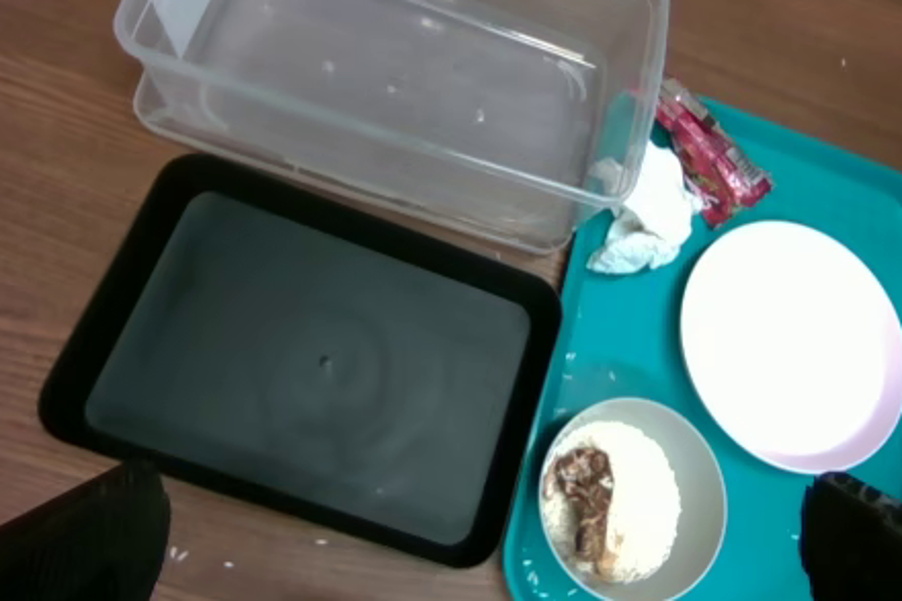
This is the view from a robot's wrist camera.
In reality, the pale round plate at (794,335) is 187 mm wide.
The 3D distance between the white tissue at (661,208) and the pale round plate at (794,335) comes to 147 mm.
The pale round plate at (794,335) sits 507 mm from the camera.
